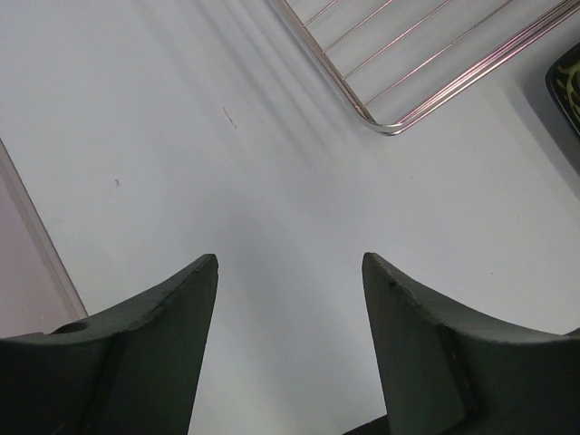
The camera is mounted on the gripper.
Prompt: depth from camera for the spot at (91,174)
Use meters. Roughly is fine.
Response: 0.38 m

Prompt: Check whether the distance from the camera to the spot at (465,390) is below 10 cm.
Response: Yep

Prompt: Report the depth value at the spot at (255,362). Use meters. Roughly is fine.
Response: 0.35 m

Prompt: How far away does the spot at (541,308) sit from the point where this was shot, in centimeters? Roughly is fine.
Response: 29 cm

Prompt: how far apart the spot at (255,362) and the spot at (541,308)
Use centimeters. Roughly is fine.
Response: 26 cm

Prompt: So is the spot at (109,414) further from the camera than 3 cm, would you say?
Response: Yep

